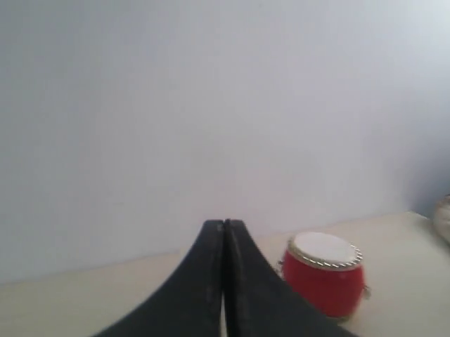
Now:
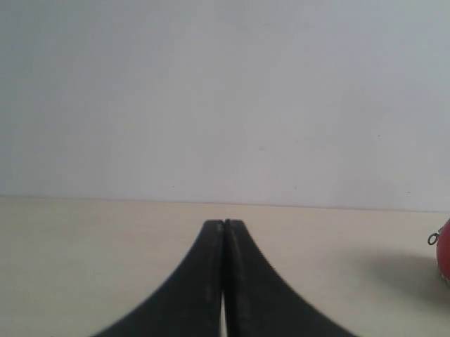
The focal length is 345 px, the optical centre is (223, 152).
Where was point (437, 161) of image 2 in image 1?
[276, 190]
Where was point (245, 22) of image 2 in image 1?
[86, 87]
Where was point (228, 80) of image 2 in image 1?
[76, 143]
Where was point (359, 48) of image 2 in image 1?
[199, 104]
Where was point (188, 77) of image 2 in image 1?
[29, 144]
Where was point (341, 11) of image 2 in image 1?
[178, 74]
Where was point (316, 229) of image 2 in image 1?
hidden
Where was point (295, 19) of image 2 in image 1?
[137, 82]
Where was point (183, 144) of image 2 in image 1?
[32, 214]
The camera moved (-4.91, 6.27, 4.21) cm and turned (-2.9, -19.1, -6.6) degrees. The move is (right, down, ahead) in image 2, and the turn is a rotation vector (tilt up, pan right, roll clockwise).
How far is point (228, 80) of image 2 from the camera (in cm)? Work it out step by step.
Same point in image 1: (76, 143)
Lens distortion: small
With the camera's turn undone = (76, 143) rotated by (2.9, 19.1, 6.6) degrees = (201, 117)
Disparity in y = 117 - 80 = 37 px
Pixels from centre = 117 - 152 = -35 px
Depth = (focal length * move down - pixels from centre * move ahead) / disparity = (345 * 6.27 - (-35) * 4.21) / 37 = (2163.15 - (-147.35)) / 37 = 2310.5 / 37 = 62.4 cm
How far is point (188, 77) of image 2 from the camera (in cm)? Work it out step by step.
Same point in image 1: (29, 144)
Lens distortion: small
With the camera's turn undone = (29, 144) rotated by (2.9, 19.1, 6.6) degrees = (163, 115)
Disparity in y = 115 - 77 = 38 px
Pixels from centre = 115 - 152 = -37 px
Depth = (focal length * move down - pixels from centre * move ahead) / disparity = (345 * 6.27 - (-37) * 4.21) / 38 = (2163.15 - (-155.77)) / 38 = 2318.92 / 38 = 61.0 cm
